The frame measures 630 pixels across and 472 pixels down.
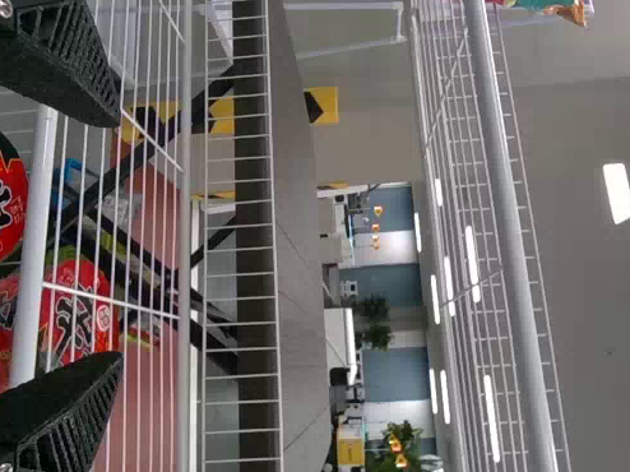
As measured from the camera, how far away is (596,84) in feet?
5.40

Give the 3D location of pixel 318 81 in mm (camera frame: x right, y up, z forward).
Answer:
(11, 534, 1729)

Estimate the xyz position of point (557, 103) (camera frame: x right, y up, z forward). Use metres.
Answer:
(0.849, 0.463, 1.748)

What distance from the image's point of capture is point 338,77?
5.652ft

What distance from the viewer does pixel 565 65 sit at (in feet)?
5.39

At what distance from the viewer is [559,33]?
5.477 ft

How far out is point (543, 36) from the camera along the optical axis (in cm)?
167.5

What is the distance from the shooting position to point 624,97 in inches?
68.03

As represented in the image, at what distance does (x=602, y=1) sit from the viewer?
167.6 cm

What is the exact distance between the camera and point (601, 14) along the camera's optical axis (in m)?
1.67

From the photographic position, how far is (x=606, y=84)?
164.8 centimetres

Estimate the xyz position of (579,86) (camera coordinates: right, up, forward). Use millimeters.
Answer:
(875, 497, 1652)
